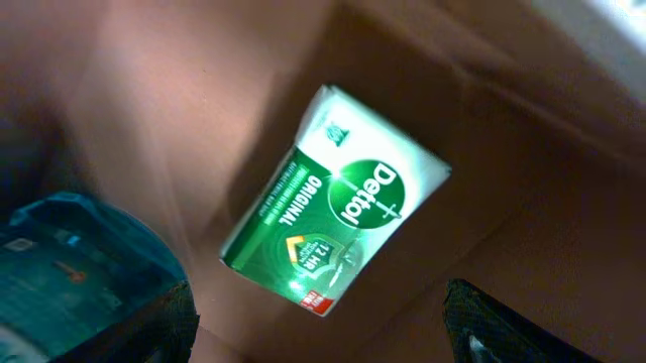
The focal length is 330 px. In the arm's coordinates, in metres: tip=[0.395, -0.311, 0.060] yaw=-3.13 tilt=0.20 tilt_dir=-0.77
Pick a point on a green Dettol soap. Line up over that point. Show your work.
Green Dettol soap: at (357, 176)
Going straight down, the gripper lands at: (334, 242)
Error right in the image ≈ 0.008 m
Error up in the image ≈ 0.027 m
Image right, in the arm's axes = (cos(yaw), sin(yaw)) = (cos(-3.13), sin(-3.13)) = (-1.000, -0.012)
Image up, in the arm's axes = (-sin(yaw), cos(yaw)) = (0.012, -1.000)
Move = error right × image right + error up × image up = 0.008 × (-1.000, -0.012) + 0.027 × (0.012, -1.000) = (-0.008, -0.027) m
Goal = tip + move = (0.395, -0.311) + (-0.008, -0.027) = (0.387, -0.338) m
Length of the move = √((-0.008)² + (-0.027)²) = 0.028 m
Lined up already (within 0.02 m)? 0.028 ≥ 0.02, so no
